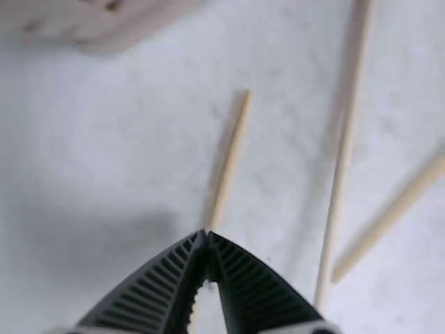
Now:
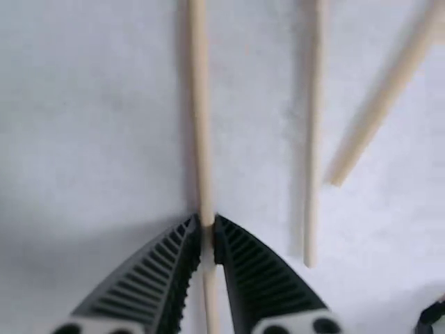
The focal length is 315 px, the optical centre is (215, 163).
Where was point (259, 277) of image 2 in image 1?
on the gripper
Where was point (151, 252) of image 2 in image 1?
on the gripper
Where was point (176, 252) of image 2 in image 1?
on the gripper
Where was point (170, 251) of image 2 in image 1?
on the gripper
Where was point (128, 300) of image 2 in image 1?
on the gripper
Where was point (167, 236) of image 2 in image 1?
on the gripper
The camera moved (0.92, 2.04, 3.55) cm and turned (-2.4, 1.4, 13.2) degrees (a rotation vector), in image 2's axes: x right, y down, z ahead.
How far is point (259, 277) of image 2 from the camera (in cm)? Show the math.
Match in image 1: it moves with the camera, so can't triangulate
Depth by eye ≈ 9.7 cm
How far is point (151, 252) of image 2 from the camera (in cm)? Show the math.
Match in image 1: it moves with the camera, so can't triangulate
Depth by eye ≈ 10.5 cm
